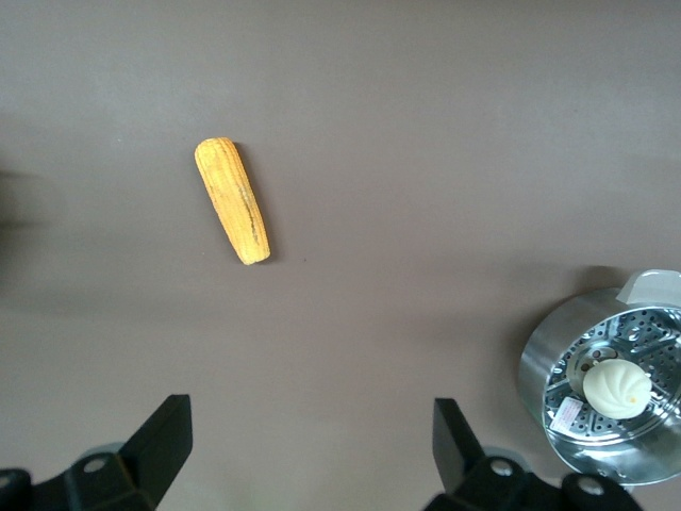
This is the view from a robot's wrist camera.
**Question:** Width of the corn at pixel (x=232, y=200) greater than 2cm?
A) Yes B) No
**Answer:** A) Yes

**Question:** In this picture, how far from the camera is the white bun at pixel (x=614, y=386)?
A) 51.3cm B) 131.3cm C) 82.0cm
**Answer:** A) 51.3cm

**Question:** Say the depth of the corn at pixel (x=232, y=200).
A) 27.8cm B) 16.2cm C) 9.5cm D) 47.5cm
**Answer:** D) 47.5cm

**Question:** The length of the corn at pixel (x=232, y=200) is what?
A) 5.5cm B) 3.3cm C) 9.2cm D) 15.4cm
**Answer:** D) 15.4cm

